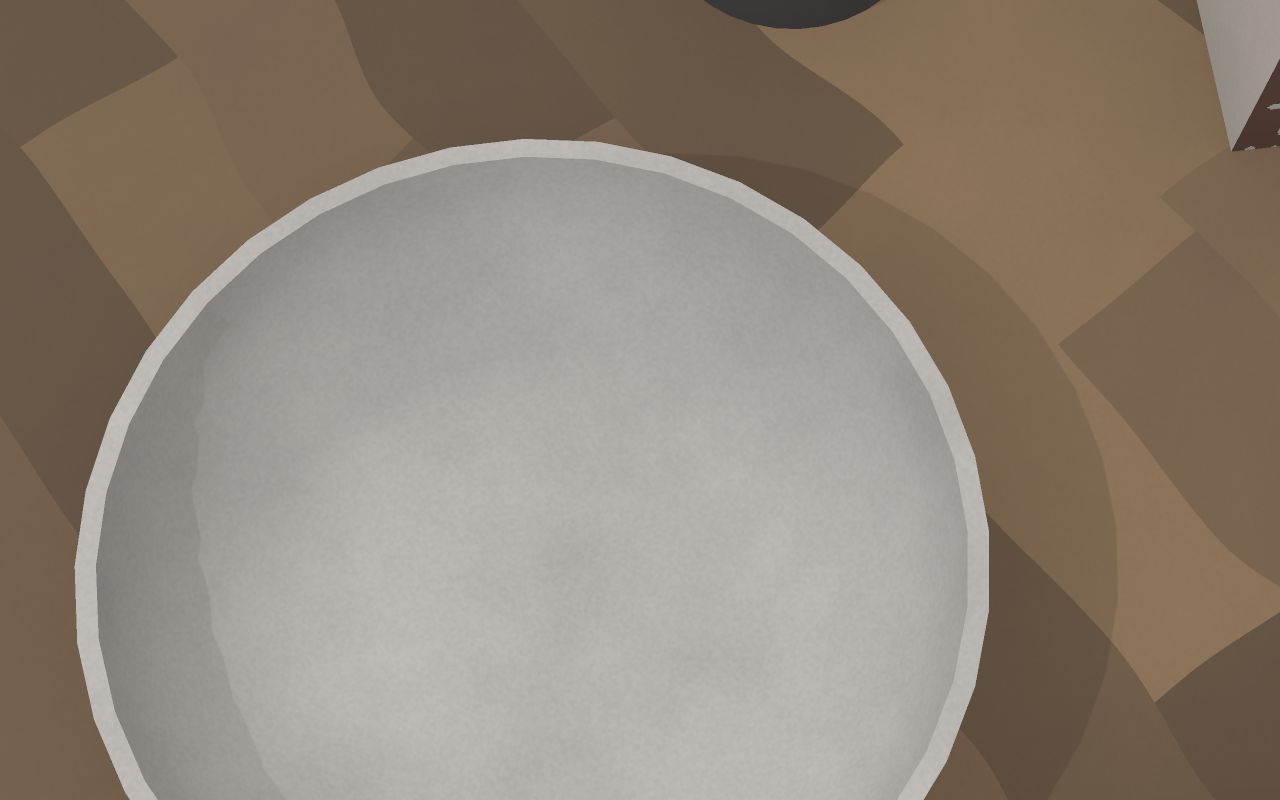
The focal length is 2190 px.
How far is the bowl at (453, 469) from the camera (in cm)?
31.2
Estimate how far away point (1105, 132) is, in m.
0.365
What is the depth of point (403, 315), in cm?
34.2
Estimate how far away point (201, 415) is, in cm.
32.8
